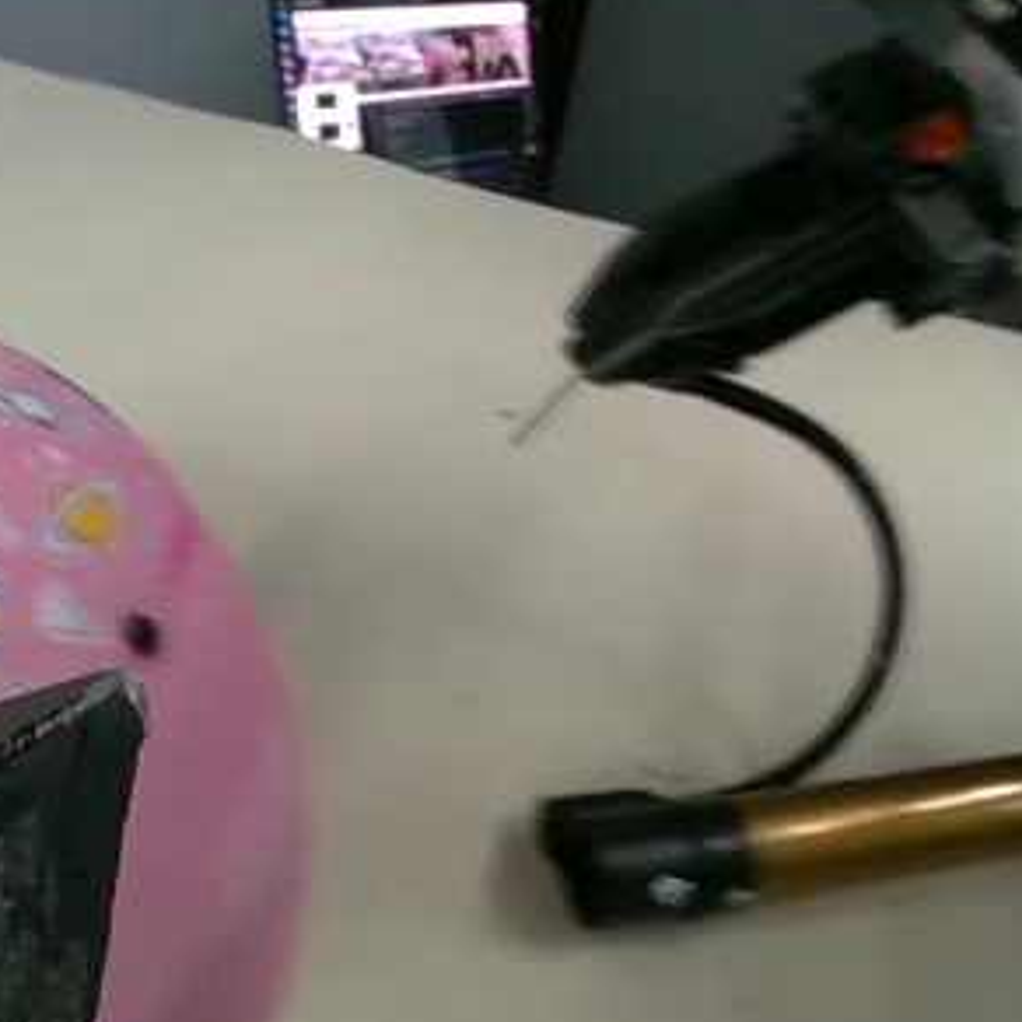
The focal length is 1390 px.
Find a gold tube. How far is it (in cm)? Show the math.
Pixel: (943, 817)
Edges: (916, 776), (931, 866)
Apparent size = sqrt((931 - 916)**2 + (866 - 776)**2) = 91 px
Actual size ~ 2.3 cm
Distance from the camera = focal length * actual size / apparent size = 1390 * 2.3 / 91 = 35.1 cm
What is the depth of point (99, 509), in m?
0.172
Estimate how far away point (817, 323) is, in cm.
32.0
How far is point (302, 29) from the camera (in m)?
1.026
